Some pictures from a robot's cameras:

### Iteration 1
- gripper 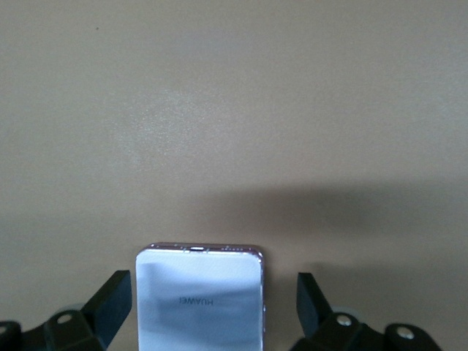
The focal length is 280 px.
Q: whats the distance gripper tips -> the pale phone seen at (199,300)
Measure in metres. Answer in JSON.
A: {"answer_m": 0.016}

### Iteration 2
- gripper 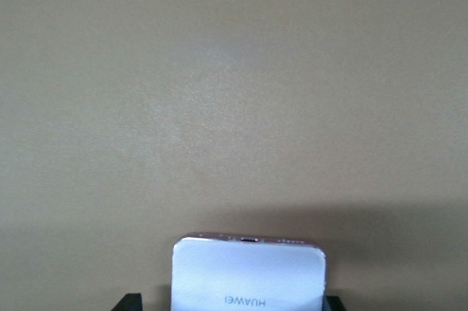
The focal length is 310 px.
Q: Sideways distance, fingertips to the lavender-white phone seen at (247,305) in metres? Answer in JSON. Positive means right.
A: {"right_m": 0.006}
